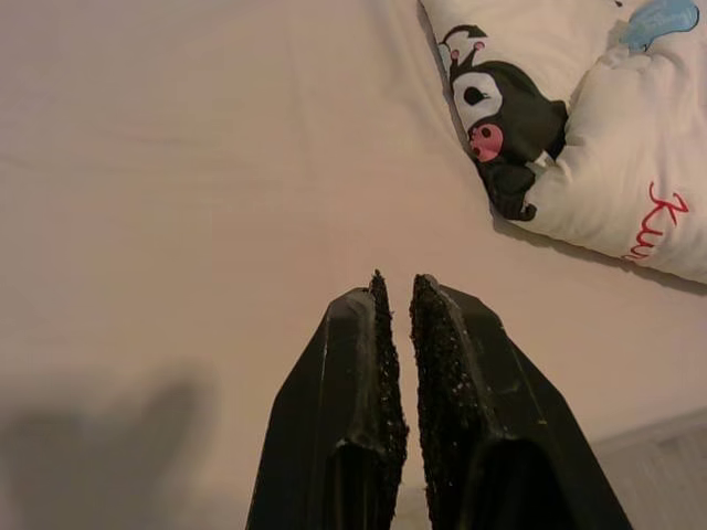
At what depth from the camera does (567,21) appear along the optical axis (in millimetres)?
535

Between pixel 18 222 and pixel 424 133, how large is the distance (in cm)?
35.3

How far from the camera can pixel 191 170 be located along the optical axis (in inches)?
13.92

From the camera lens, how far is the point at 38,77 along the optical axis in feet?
1.139

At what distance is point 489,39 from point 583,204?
0.214m

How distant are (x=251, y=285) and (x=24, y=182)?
173 mm

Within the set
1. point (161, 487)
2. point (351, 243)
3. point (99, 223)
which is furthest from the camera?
point (351, 243)

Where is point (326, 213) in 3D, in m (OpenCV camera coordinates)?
(-0.026, -0.038, 0.376)

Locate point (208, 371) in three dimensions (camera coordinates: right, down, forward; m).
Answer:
(-0.099, 0.075, 0.292)

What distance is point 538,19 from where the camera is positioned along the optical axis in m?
0.516

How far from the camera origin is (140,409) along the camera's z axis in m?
0.270

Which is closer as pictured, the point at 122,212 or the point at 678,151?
the point at 122,212

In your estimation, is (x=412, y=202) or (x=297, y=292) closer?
(x=297, y=292)

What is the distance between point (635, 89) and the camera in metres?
0.446

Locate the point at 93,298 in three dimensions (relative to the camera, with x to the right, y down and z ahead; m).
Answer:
(-0.173, 0.026, 0.287)

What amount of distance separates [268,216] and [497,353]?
1.002 ft

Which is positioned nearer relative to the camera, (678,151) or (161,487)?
(161,487)

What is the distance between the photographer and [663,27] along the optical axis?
49.3 centimetres

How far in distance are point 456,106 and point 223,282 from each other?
0.314 m

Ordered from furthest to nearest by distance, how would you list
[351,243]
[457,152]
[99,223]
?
1. [457,152]
2. [351,243]
3. [99,223]

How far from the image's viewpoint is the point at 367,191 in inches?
15.75

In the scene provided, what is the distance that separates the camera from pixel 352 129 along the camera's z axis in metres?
0.428

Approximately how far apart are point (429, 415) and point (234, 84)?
1.301ft
